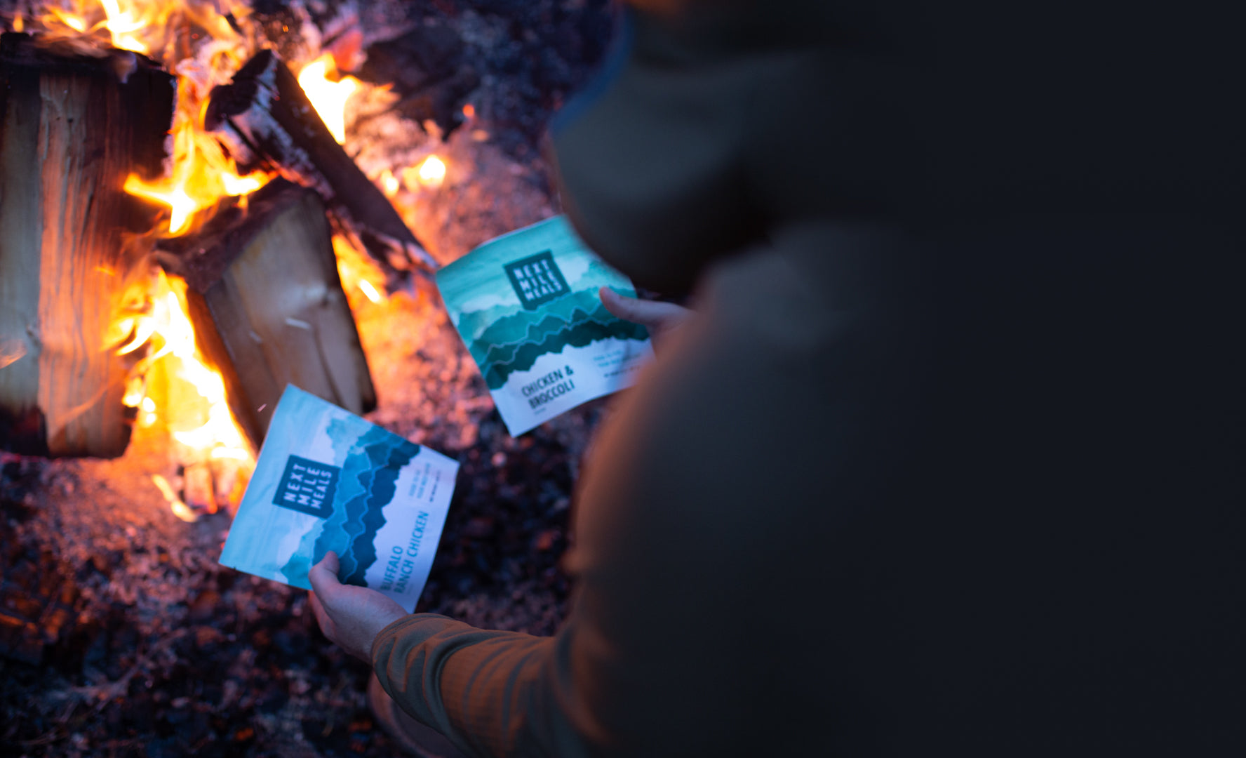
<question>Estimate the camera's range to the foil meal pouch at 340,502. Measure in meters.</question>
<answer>0.769 meters</answer>
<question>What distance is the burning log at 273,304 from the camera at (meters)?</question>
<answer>0.755 meters</answer>
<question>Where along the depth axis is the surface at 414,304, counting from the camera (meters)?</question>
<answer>0.879 meters</answer>
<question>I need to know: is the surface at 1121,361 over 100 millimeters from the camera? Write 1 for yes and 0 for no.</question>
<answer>1</answer>
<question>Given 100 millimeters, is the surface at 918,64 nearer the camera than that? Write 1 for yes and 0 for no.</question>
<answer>0</answer>
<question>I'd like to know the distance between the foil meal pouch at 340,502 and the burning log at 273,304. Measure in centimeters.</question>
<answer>20.8 centimeters</answer>
